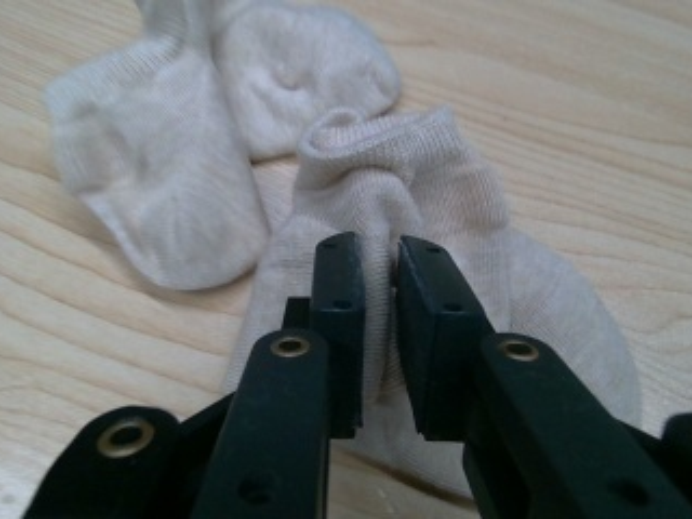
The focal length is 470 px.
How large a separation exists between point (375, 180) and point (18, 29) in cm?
15.8

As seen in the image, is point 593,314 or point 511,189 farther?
point 511,189

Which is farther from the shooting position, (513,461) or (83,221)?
(83,221)

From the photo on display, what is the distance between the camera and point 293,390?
6.1 cm

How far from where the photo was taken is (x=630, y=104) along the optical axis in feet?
0.537

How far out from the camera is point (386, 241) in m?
0.108

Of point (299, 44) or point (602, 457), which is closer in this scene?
point (602, 457)

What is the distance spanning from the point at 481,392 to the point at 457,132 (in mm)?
71

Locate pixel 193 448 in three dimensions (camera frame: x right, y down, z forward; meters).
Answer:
(-0.020, 0.025, 0.062)

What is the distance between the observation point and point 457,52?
17.2 centimetres

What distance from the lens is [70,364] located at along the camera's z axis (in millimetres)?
118

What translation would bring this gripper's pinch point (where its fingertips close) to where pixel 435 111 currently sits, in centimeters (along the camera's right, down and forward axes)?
(1.5, -4.4, 0.5)

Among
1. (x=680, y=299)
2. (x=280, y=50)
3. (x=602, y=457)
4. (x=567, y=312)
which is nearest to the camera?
(x=602, y=457)

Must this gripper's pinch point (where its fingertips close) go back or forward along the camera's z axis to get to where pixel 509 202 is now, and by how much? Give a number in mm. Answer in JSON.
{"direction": "forward", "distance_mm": 31}

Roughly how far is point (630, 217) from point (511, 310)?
6.4 cm

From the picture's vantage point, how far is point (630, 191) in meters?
0.148

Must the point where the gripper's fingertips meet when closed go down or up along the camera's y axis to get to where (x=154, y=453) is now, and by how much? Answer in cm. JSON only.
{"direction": "down", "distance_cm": 1.7}

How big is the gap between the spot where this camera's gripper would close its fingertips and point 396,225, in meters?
0.015

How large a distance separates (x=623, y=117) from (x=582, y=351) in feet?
0.327

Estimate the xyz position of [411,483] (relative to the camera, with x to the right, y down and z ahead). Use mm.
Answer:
(14, 49, 103)

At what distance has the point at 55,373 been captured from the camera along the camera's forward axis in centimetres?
11.7

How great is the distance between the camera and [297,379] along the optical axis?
0.063 metres

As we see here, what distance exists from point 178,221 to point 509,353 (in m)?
0.089

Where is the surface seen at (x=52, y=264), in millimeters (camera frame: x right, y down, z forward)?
(-83, 2, 130)

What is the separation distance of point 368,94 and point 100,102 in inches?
3.10

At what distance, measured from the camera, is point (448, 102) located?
0.161 metres

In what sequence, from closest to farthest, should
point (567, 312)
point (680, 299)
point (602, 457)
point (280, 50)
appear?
point (602, 457)
point (567, 312)
point (680, 299)
point (280, 50)
